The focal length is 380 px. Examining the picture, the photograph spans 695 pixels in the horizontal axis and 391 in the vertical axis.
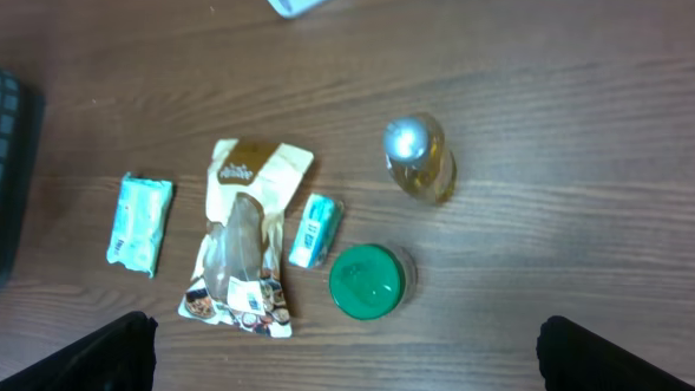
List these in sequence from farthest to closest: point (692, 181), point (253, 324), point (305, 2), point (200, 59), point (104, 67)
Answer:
1. point (104, 67)
2. point (200, 59)
3. point (305, 2)
4. point (253, 324)
5. point (692, 181)

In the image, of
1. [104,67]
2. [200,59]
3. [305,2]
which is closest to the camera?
[305,2]

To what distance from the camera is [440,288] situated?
391mm

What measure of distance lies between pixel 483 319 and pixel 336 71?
1.053ft

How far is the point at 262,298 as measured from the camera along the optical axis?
0.409 meters

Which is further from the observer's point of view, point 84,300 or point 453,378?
point 84,300

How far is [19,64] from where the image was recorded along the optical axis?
0.670 m

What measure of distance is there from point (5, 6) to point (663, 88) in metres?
1.013

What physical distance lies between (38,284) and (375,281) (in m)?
0.561

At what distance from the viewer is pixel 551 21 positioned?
15.16 inches

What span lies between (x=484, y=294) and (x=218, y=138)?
1.229 ft

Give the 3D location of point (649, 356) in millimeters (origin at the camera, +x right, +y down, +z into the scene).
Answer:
(263, 140, 325)

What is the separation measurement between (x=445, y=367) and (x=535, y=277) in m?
0.126

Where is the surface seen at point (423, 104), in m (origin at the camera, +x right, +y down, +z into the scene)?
(0.084, -0.100, 0.421)

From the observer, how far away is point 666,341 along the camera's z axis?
12.68 inches

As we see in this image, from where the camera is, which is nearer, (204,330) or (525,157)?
(525,157)

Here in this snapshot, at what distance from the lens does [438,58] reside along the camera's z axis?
1.382 ft

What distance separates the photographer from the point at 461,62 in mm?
411

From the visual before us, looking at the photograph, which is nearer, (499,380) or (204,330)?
(499,380)

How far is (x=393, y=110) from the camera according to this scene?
1.416 feet

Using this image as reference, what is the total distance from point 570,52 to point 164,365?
597mm

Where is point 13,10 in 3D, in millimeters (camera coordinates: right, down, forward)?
(-600, -333, 696)

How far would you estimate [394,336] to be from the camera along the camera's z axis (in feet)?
1.317
